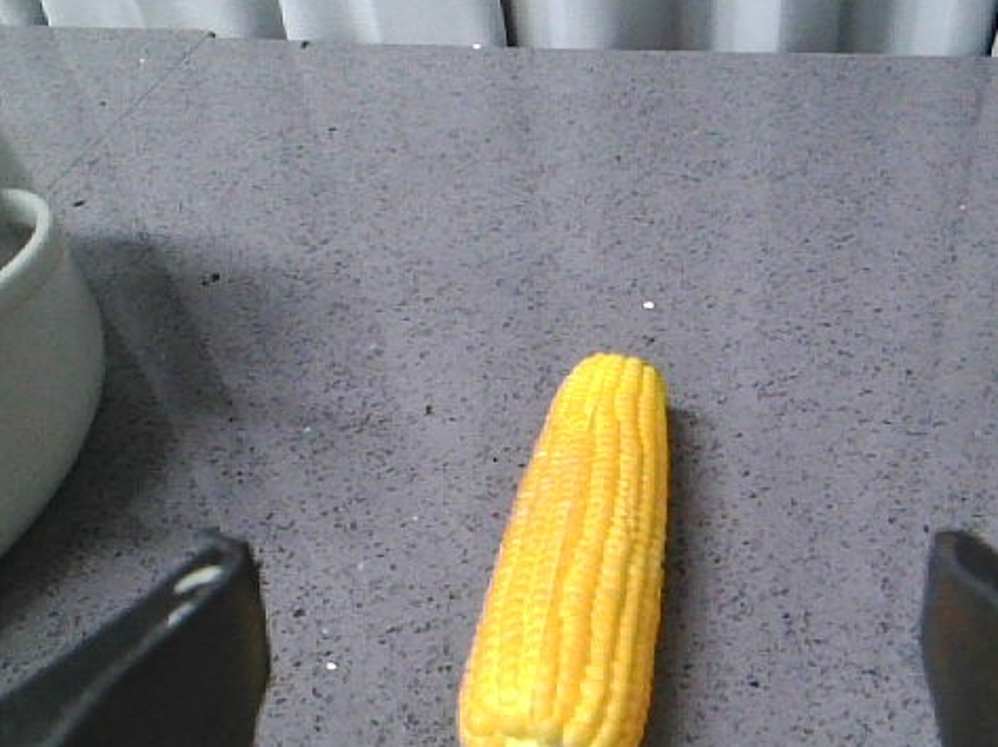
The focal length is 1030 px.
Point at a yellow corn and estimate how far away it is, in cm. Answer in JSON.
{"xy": [555, 693], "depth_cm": 26.4}
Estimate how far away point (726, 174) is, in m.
0.53
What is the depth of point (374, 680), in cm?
32.2
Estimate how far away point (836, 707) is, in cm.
30.6
